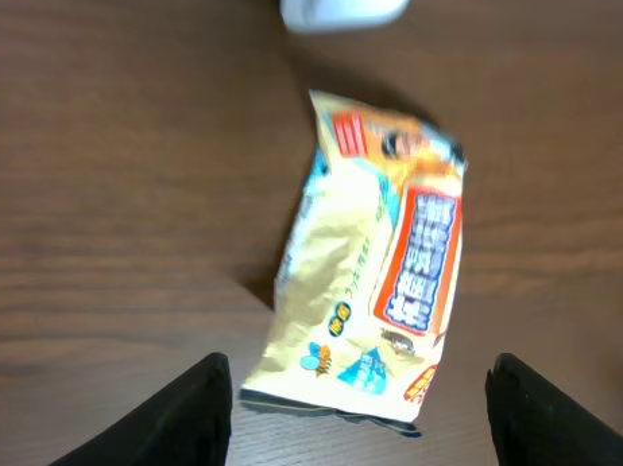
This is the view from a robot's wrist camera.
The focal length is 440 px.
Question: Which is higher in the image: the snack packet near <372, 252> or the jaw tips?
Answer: The snack packet near <372, 252> is higher in the image.

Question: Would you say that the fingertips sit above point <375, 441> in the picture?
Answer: Yes.

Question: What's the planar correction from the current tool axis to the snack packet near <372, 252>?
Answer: To center the snack packet near <372, 252> on the tool axis, the gripper moves 1.0 centimetres right and 5.6 centimetres down.

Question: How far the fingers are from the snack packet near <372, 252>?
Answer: Measured from the fingertips, the snack packet near <372, 252> is 16.3 centimetres away.

